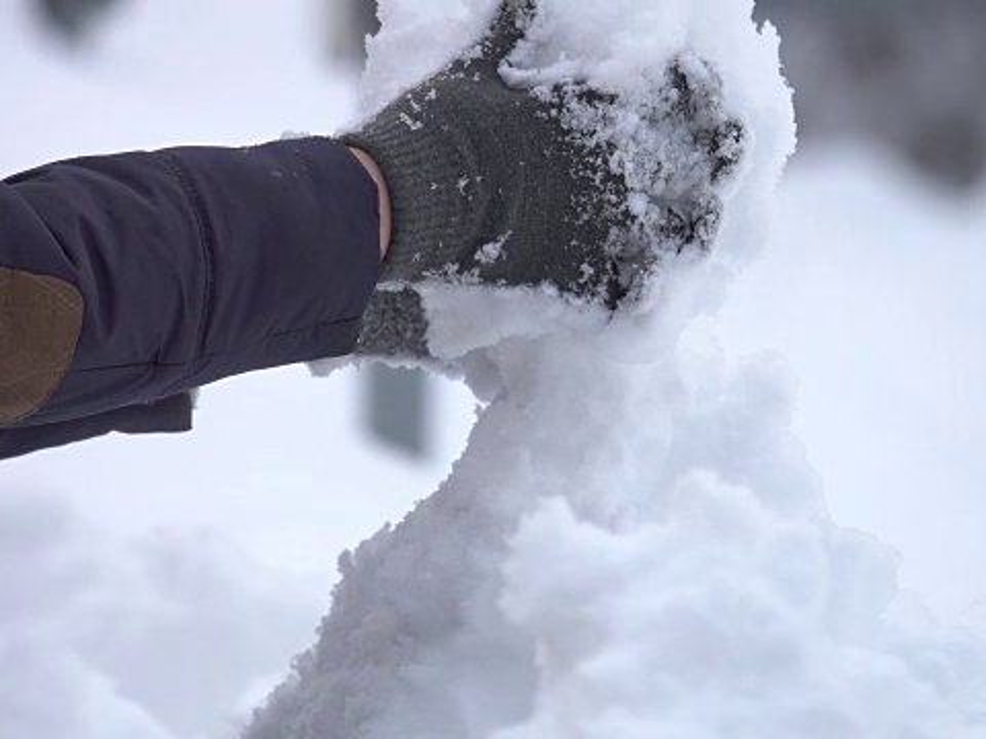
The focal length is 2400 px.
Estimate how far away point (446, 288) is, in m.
1.243
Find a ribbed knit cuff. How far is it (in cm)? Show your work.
Pixel: (424, 193)
Edges: (405, 118), (442, 269)
Size in pixels = √((442 − 405)² + (269 − 118)²) = 155 px
Physical size ≈ 7.8 cm
Depth = focal length × physical size / size in pixels = 2400 × 7.8 / 155 = 120.8 cm
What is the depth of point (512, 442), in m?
1.241
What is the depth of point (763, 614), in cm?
108.9
